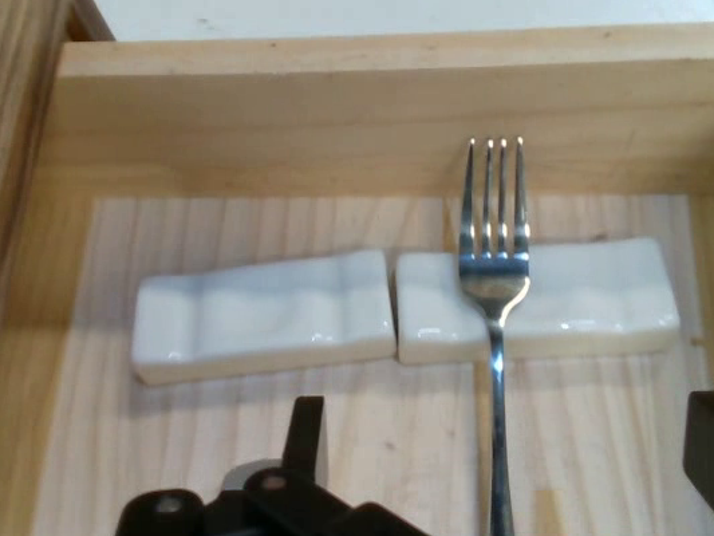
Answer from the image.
- How much distance separates the camera from the fork at pixel (494, 261) (m)?
- 0.308 meters
- Need depth of the surface at (210, 520) from the camera. In m, please.
- 0.124 meters
- In this picture, how far from the camera is the surface at (79, 119) (m)?
- 0.310 meters
- What's the depth of the surface at (160, 60) in this frame (m)?
- 0.285 meters
- How far back is the surface at (456, 216) relative to the surface at (496, 479), as seen by the camera (m)?
- 0.051 meters
- how far between the fork at pixel (494, 261) and the surface at (79, 119)
In m, please.
- 0.167 meters
- What depth does the camera see the surface at (239, 178) at (m)?
- 0.348 meters
- For this image, determine the depth of the surface at (197, 389). In m, please.
- 0.330 meters
